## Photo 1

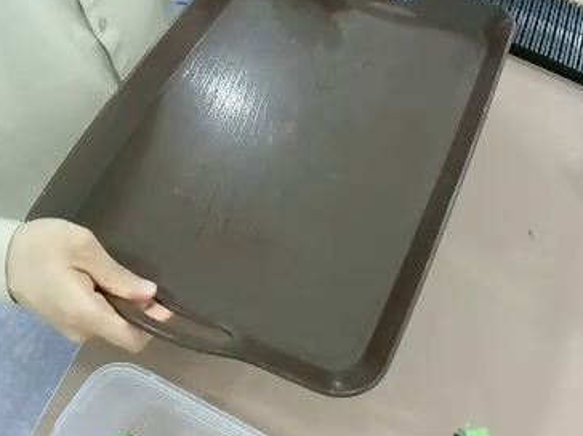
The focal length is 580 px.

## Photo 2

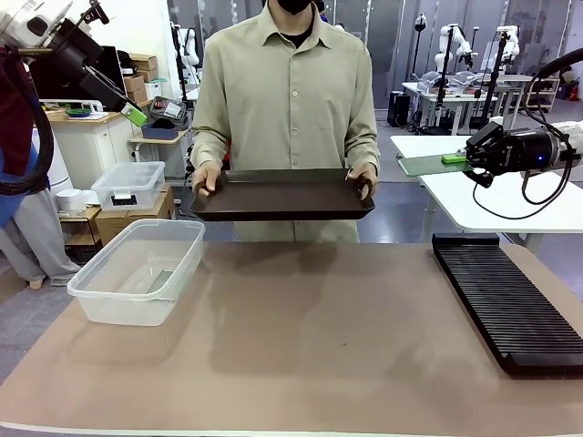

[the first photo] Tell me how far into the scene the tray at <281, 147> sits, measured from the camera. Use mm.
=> 531 mm
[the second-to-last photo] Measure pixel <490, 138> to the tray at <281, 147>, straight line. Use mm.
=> 337 mm
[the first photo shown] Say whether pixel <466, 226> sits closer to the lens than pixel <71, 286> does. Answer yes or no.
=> No
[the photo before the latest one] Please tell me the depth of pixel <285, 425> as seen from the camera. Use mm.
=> 550 mm
